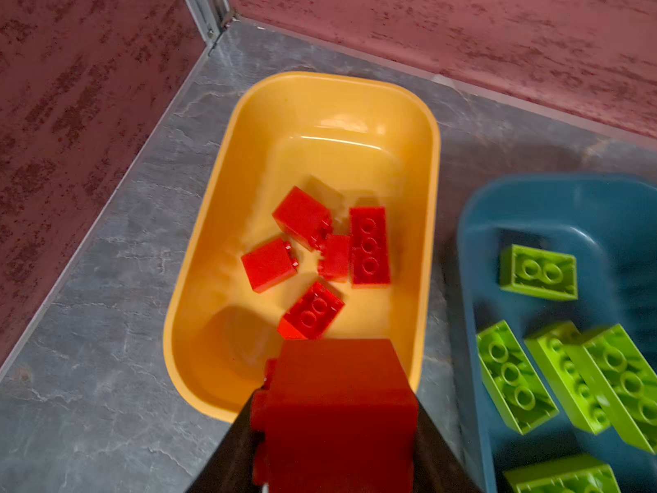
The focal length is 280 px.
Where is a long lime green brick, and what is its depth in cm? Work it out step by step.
Position in the image: (650, 422)
Opposite edges: (602, 406), (652, 370)
Apparent size = sqrt((652 - 602)^2 + (406 - 370)^2) = 62 px
Real size ≈ 3.8 cm
Distance = focal length * real size / apparent size = 280 * 3.8 / 62 = 17.2 cm
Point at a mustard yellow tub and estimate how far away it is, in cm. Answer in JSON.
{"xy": [338, 136], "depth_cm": 27.6}
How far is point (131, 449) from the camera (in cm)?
21.9
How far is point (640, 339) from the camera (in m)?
0.215
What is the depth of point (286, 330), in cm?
20.8
